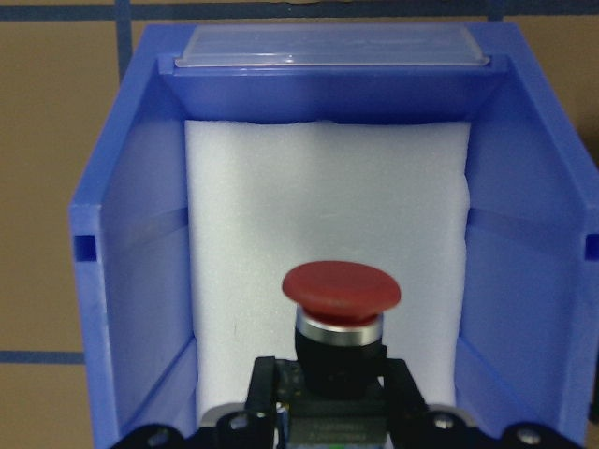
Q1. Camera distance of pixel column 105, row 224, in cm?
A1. 16.6cm

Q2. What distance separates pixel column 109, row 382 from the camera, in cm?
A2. 17.3cm

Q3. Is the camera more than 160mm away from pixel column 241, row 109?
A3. yes

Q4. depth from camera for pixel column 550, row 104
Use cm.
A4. 19.1cm

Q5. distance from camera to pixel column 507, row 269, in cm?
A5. 21.6cm

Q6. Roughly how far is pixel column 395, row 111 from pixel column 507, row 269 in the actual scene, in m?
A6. 0.106m

